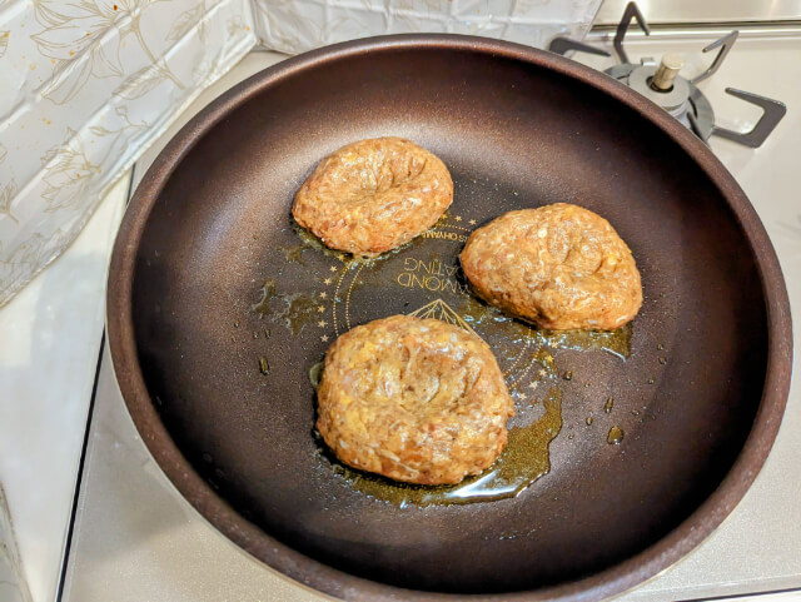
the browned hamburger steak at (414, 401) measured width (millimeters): 80
